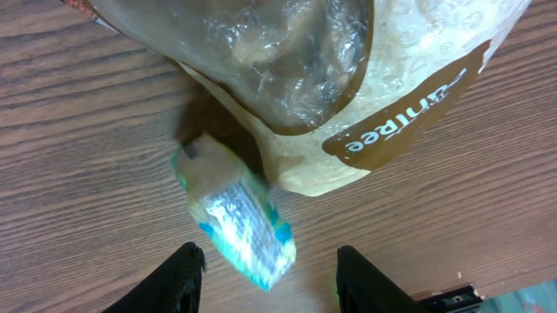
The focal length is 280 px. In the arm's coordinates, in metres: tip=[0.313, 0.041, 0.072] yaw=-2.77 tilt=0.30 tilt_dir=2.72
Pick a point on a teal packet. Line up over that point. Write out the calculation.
Teal packet: at (232, 209)
Spot straight below the gripper: (257, 182)
Error right in the image ≈ -0.012 m
Error up in the image ≈ -0.006 m
Image right, in the arm's axes = (cos(yaw), sin(yaw)) = (cos(-2.77), sin(-2.77)) = (-0.932, -0.363)
Image up, in the arm's axes = (-sin(yaw), cos(yaw)) = (0.363, -0.932)
Move = error right × image right + error up × image up = -0.012 × (-0.932, -0.363) + (-0.006) × (0.363, -0.932) = (0.009, 0.010) m
Target = tip + move = (0.313, 0.041) + (0.009, 0.010) = (0.322, 0.051) m
Distance to move = √(0.009² + 0.010²) = 0.013 m
Already lined up (within 0.02 m)? 0.013 < 0.02, so yes
